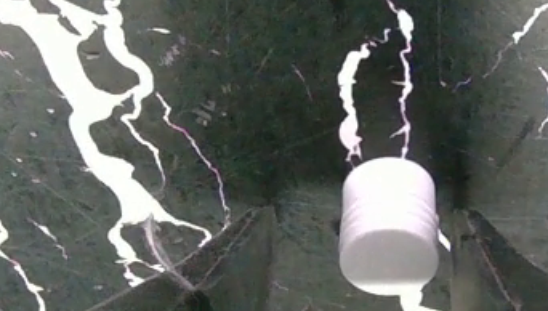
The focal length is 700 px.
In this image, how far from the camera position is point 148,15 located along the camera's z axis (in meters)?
0.13

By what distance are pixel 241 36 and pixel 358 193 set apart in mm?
39

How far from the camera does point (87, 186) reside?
0.16 metres

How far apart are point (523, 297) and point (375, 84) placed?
5.6 cm

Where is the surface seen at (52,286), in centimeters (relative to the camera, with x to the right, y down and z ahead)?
(-5.4, 3.2, 18.5)

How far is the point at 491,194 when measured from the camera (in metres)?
0.15

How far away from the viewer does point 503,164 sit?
0.463 ft

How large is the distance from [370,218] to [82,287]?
8.5cm

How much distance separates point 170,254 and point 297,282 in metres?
0.03

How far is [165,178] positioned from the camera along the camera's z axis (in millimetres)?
156

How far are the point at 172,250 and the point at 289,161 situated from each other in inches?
1.61

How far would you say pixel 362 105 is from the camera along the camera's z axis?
5.38 inches

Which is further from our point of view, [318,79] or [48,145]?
[48,145]

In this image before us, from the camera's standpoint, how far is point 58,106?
0.15m

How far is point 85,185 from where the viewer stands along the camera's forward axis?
16.1cm

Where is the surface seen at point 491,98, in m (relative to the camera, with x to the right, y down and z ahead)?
(0.043, -0.011, 0.131)

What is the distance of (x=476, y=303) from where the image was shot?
0.343 feet

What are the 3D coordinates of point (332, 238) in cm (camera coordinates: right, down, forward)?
(1.4, 1.9, 16.2)
